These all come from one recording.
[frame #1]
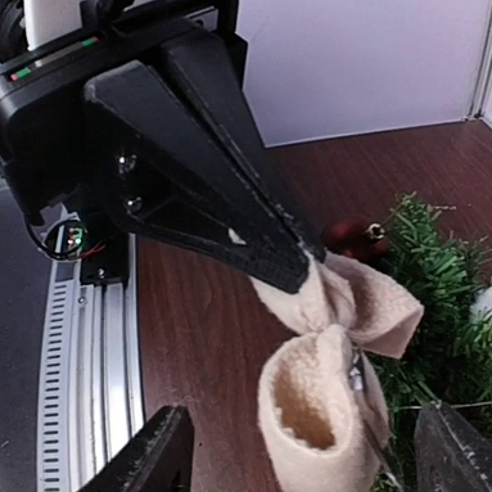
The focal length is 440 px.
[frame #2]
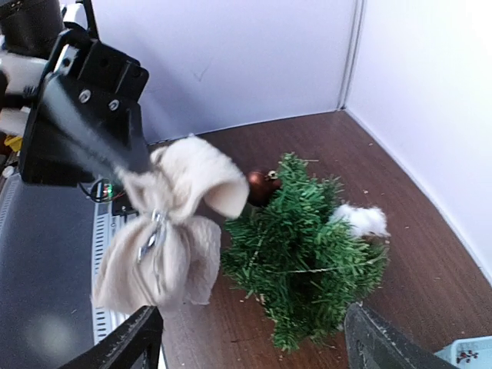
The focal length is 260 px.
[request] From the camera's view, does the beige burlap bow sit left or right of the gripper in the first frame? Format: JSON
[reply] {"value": "right"}
